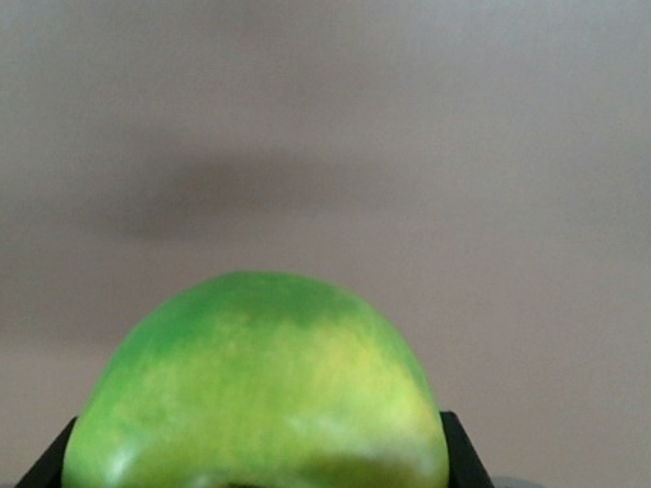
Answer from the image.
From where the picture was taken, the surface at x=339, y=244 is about 408 millimetres away.
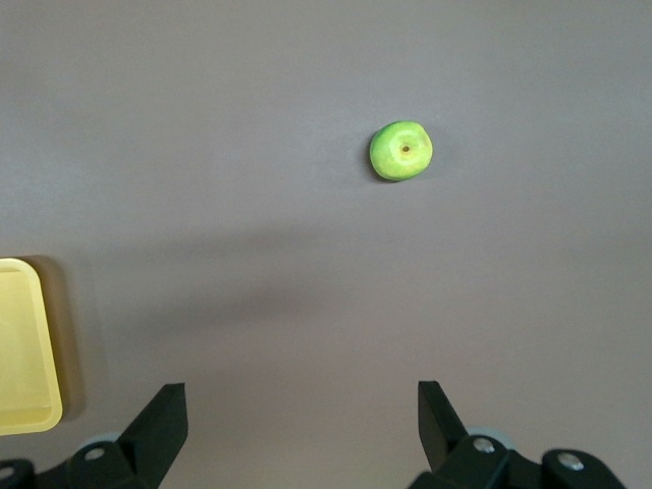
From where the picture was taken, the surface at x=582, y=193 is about 594 millimetres away.
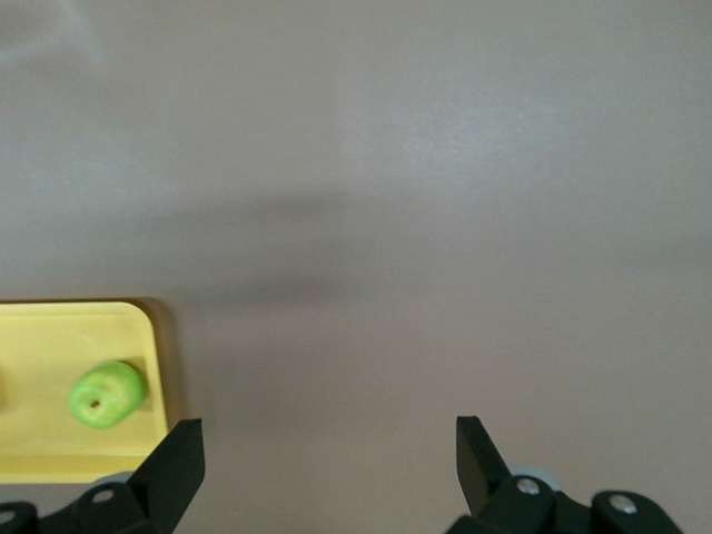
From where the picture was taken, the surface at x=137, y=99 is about 515 millimetres away.
